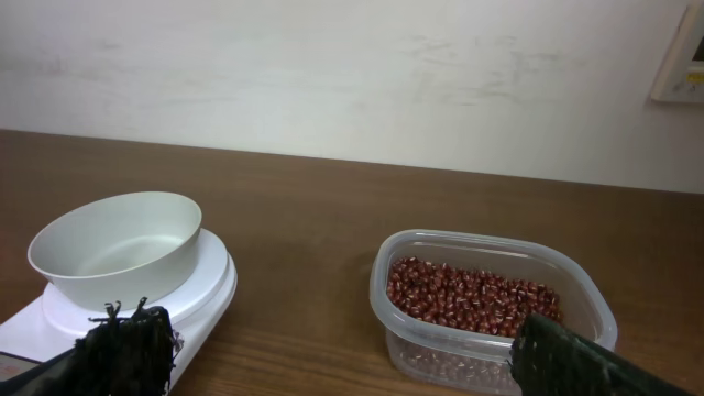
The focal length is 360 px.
Before approaching the scale at [40, 331], the arm must first move 23.6 centimetres to the left and 13.3 centimetres down.
To line up with the bowl at [113, 252], the gripper must shift left.
Ignoring sideways offset, the scale at [40, 331] is ahead of the fingertips along the gripper's pointing direction by 12.9 centimetres.
For the fingertips to be even with the bowl at [113, 252], the arm must advance 20.0 centimetres.
